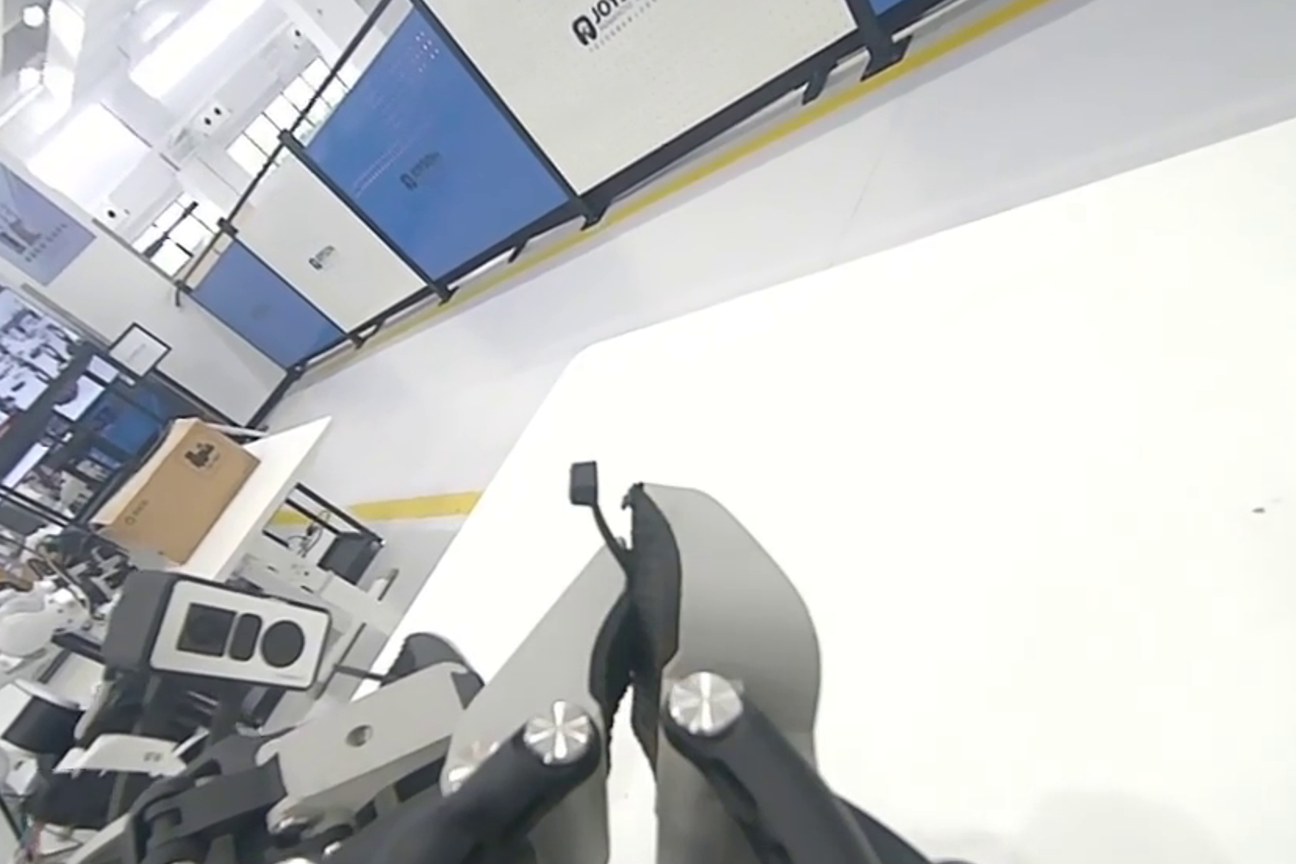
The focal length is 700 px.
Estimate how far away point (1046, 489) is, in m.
0.300
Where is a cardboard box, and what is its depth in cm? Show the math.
Position in the image: (174, 497)
Endpoints: (131, 551), (222, 429)
Size in the image = √((222 - 131)² + (551 - 429)²) = 152 px
True size ≈ 31.4 cm
Distance from the camera = focal length · true size / size in the image = 700 · 31.4 / 152 = 144.6 cm
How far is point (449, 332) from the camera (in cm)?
363.2
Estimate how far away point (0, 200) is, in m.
3.816
